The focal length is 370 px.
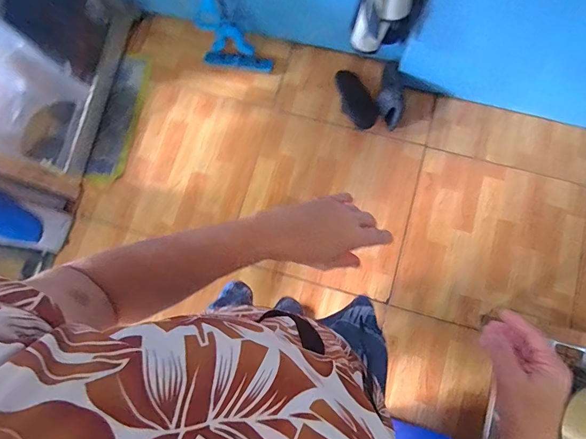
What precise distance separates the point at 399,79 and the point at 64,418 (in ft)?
5.05

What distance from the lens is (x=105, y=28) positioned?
60.14 inches

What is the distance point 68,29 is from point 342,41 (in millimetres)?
1011

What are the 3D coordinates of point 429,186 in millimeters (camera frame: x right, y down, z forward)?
(533, -131, 1413)

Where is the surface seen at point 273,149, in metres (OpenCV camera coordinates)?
(-0.077, -0.286, 1.493)

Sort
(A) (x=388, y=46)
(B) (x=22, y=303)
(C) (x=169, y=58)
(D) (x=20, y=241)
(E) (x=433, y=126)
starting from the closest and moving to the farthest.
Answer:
(B) (x=22, y=303) → (D) (x=20, y=241) → (A) (x=388, y=46) → (E) (x=433, y=126) → (C) (x=169, y=58)

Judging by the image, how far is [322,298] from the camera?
1346 millimetres

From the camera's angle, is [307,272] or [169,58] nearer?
[307,272]

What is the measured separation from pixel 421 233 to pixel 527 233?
410 millimetres

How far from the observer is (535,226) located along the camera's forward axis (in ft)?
4.48

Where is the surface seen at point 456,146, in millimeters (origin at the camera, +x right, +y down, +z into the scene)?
(650, -290, 1430)

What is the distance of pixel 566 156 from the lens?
1421mm

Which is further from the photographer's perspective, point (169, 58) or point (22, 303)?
point (169, 58)

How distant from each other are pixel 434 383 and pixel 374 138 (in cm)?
93.7

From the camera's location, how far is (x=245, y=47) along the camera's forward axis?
4.876 ft

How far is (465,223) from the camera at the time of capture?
137.9 centimetres

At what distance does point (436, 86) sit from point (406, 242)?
24.87 inches

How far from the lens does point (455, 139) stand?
56.44 inches

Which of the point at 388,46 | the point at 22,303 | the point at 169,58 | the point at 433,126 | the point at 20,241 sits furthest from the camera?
the point at 169,58

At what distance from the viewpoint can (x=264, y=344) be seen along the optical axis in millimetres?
267

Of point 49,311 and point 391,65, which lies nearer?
point 49,311

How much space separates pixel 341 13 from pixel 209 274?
1.38m

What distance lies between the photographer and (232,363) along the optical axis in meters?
0.23
